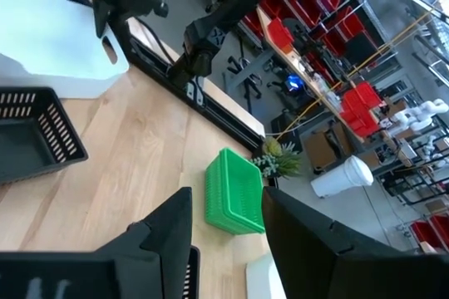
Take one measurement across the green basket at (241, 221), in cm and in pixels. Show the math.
True size ~ 16.1 cm
Edges: (232, 151), (235, 233)
Apparent size = sqrt((235 - 232)**2 + (233 - 151)**2) = 82 px
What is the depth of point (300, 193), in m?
2.94
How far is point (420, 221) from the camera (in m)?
3.82
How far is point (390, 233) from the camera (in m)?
4.25
